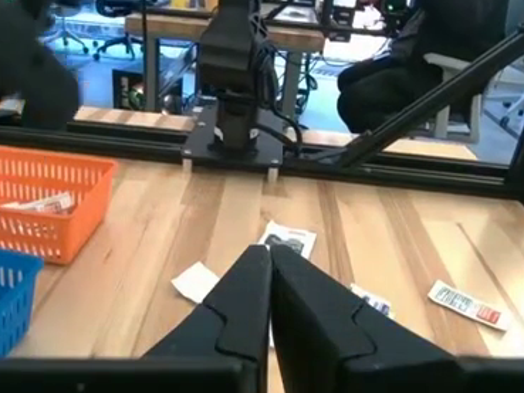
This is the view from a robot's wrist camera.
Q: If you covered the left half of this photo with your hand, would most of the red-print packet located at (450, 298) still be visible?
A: yes
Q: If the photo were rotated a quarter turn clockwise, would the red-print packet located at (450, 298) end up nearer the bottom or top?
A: bottom
